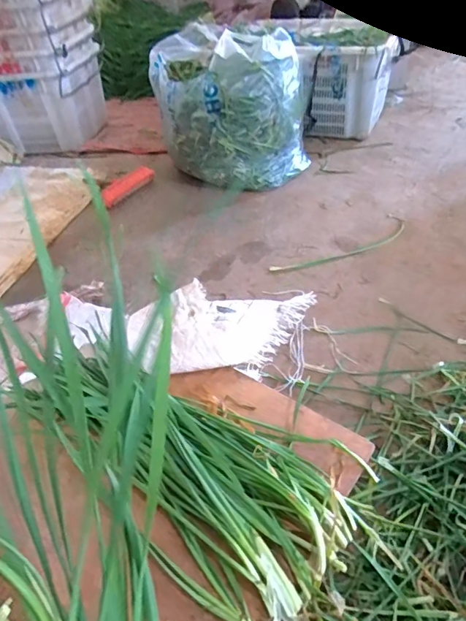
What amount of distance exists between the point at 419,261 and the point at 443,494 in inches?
28.73

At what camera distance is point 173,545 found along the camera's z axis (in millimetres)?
479

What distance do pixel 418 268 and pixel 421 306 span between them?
166mm

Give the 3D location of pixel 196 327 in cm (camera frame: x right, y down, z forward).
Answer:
(-5.1, 2.4, 66.6)

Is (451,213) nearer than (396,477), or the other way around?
(396,477)

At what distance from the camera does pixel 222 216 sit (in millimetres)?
1648

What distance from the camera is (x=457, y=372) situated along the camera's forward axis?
1.03 metres

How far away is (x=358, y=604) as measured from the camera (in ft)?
2.33

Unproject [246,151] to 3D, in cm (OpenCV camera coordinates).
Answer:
(4.8, -56.8, 169.4)

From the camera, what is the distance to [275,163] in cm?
174.5

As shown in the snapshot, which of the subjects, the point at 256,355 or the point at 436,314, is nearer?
the point at 256,355

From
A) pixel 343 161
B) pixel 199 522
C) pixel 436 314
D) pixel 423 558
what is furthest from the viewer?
pixel 343 161

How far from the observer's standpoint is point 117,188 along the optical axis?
179.4 cm

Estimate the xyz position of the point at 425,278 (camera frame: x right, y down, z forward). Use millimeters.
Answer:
(524, -87, 1290)

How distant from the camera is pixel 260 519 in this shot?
0.47 m

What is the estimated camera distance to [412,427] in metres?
0.93

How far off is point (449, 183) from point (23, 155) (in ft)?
6.33

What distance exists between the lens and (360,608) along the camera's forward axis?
70.5 centimetres

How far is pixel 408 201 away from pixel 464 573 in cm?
122.0

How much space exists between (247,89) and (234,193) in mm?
347

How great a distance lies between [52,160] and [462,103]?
77.74 inches

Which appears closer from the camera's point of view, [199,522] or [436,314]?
[199,522]

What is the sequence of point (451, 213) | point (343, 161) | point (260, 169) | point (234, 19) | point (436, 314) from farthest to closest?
1. point (234, 19)
2. point (343, 161)
3. point (260, 169)
4. point (451, 213)
5. point (436, 314)
